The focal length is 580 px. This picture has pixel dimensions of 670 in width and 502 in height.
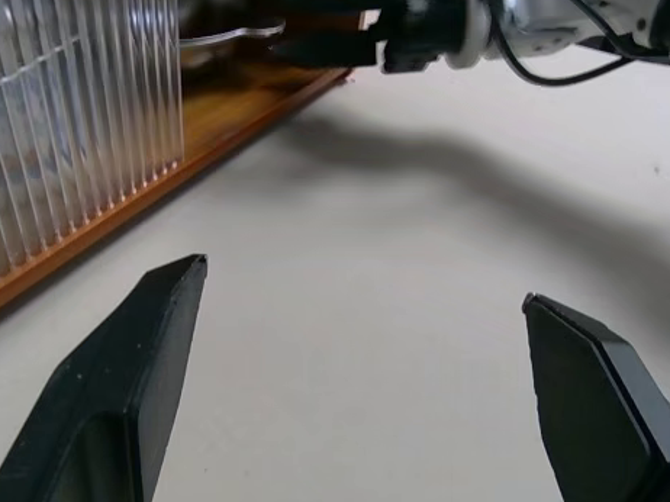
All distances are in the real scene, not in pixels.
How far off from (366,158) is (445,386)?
188mm

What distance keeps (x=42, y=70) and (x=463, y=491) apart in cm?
22.5

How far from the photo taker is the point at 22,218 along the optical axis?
0.236 meters

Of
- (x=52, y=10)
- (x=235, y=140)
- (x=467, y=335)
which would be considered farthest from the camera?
(x=235, y=140)

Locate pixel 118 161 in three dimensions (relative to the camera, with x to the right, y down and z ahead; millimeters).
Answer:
(-104, -43, 272)

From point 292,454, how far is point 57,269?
148mm

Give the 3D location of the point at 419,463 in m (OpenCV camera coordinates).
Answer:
(0.032, 0.081, 0.217)

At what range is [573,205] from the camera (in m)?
0.377

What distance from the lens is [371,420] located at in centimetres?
23.0

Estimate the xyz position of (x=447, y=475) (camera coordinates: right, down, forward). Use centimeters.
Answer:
(4.2, 8.5, 21.5)

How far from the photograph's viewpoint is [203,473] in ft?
0.670

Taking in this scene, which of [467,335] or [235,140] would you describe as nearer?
[467,335]

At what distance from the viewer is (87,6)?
22.3 centimetres

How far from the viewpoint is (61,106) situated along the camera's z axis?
23.1 cm

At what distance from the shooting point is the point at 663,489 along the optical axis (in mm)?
71

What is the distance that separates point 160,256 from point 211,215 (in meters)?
0.044

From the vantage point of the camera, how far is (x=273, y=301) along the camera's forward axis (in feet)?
0.906

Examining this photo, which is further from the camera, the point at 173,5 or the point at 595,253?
the point at 595,253

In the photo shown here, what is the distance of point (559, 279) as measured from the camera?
314 millimetres

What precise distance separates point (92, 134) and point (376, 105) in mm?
254

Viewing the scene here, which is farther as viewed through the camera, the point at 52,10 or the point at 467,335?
the point at 467,335

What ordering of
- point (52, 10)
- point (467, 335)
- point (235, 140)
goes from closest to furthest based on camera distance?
point (52, 10) → point (467, 335) → point (235, 140)

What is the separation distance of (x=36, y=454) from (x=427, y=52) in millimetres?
335
